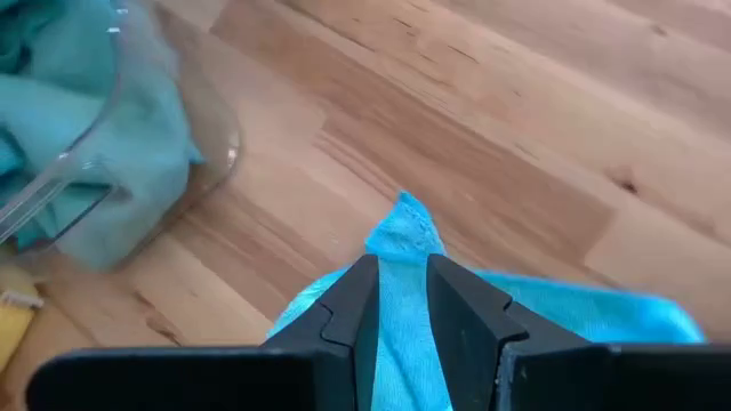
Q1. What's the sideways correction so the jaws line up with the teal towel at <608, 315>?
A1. 0.106 m to the right

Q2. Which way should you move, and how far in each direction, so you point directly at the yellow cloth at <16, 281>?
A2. 0.260 m to the left, 0.084 m down

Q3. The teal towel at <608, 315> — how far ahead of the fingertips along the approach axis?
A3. 0.054 m

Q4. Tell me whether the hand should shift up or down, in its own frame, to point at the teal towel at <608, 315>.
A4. down

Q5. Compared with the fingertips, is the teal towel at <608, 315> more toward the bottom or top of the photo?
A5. bottom

